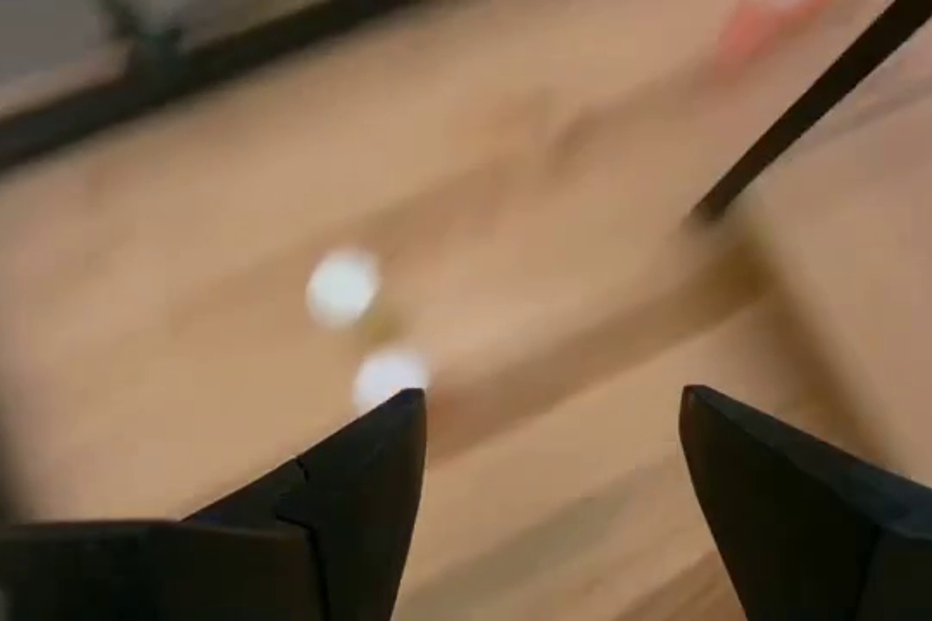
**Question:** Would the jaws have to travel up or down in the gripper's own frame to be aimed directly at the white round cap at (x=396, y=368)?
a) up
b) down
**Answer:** b

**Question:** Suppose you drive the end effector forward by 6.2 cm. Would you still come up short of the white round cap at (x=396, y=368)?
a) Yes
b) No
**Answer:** a

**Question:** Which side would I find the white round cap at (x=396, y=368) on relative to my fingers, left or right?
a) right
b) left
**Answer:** b

